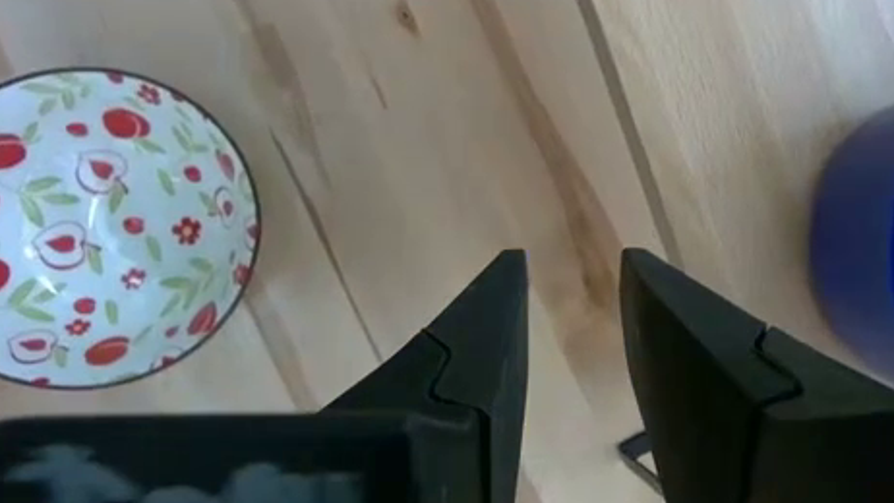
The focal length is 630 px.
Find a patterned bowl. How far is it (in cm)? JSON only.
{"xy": [86, 206], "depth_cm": 27.3}
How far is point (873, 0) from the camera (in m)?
0.22
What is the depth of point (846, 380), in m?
0.06
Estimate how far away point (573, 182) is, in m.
0.34
